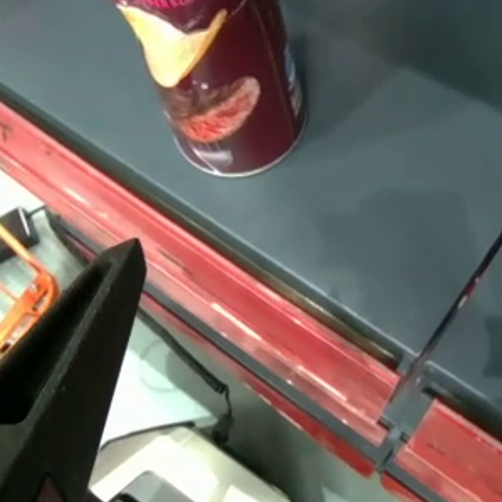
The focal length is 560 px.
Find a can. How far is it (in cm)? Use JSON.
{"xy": [205, 17], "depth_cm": 17.9}
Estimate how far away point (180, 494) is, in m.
0.97
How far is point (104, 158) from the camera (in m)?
0.30
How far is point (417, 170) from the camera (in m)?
0.27
